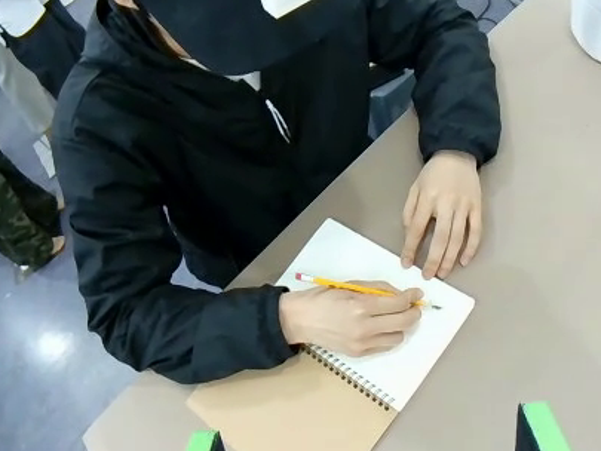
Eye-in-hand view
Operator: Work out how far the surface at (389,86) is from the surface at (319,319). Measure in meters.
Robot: roughly 1.029 meters
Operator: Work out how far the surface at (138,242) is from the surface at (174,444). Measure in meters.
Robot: roughly 0.238 meters
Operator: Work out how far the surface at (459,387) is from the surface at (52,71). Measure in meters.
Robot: roughly 1.651 meters
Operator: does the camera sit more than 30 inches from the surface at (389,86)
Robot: yes
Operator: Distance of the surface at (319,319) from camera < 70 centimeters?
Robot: yes
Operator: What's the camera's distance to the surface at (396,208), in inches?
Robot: roughly 25.1 inches
